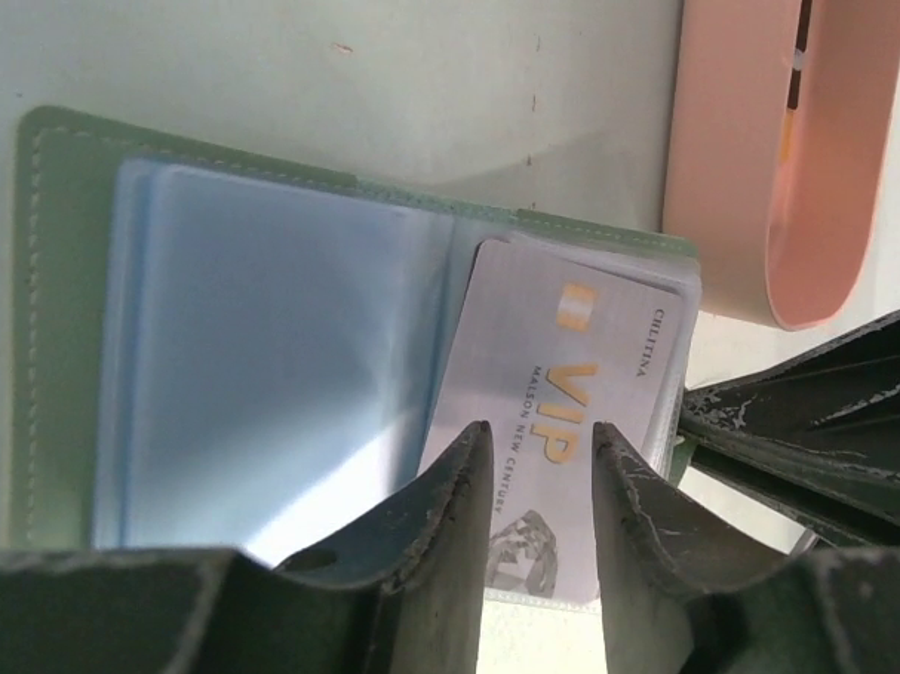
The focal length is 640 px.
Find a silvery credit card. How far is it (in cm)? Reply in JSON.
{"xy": [564, 339], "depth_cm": 15.7}
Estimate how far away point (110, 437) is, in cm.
11.5
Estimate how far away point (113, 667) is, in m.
0.030
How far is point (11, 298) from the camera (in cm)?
10.1
